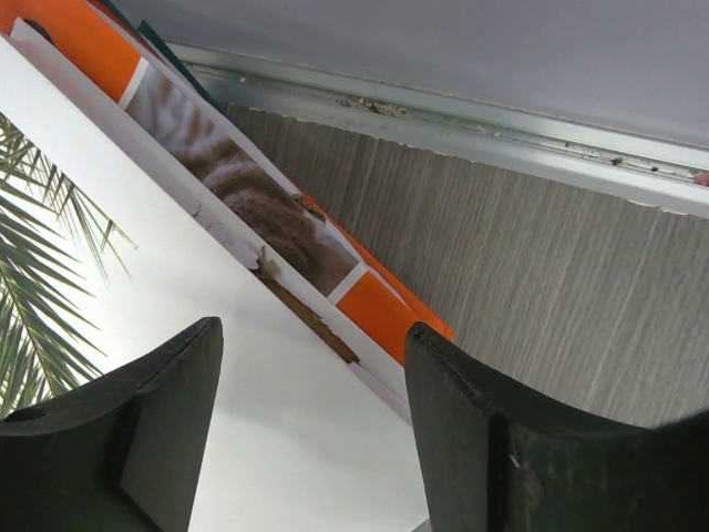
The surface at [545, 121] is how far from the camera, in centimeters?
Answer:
Roughly 27.5 cm.
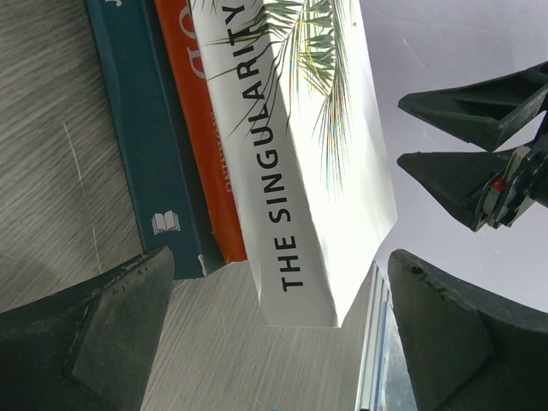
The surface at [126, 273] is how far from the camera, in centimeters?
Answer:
Roughly 10.9 cm.
